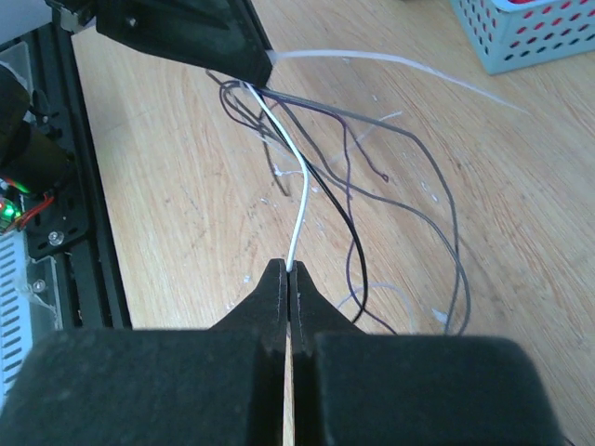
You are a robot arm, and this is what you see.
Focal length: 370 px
viewer distance to the surface at (x=478, y=115) (cm):
35.5
Euclidean the surface at (x=478, y=115)–the surface at (x=190, y=207) (cm):
30.2
the surface at (x=159, y=261) depth estimate (cm):
35.5
